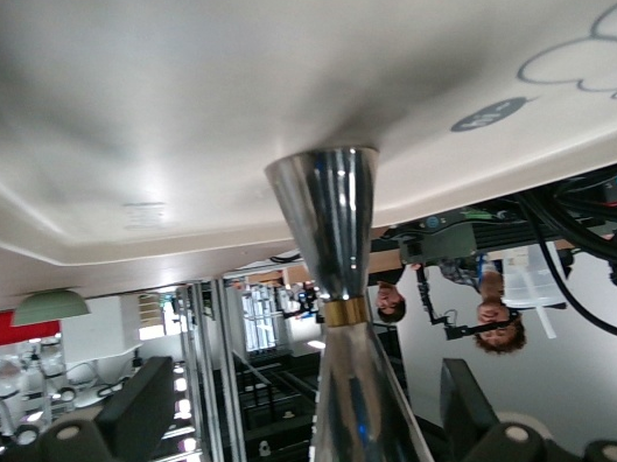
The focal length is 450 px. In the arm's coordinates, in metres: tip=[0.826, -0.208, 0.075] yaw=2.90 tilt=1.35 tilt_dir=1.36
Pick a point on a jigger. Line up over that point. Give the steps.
Jigger: pixel (329, 210)
Spot straight below the gripper: (273, 177)
Gap right in the image ≈ 0.018 m
Gap up in the image ≈ 0.026 m (measured parallel to the ground, though from here the point appears below the landing spot)
Image right, in the arm's axes = (cos(yaw), sin(yaw)) = (cos(2.90), sin(2.90)) = (-0.971, 0.239)
Image up, in the arm's axes = (-sin(yaw), cos(yaw)) = (-0.239, -0.971)
Move = gap right * image right + gap up * image up = 0.018 * (-0.971, 0.239) + 0.026 * (-0.239, -0.971) = (-0.024, -0.021) m
Target = tip + move = (0.826, -0.208) + (-0.024, -0.021) = (0.802, -0.229) m
Distance to move = sqrt((-0.024)^2 + (-0.021)^2) = 0.032 m
Lined up to begin with (within 0.02 m)? 0.032 >= 0.02, so no
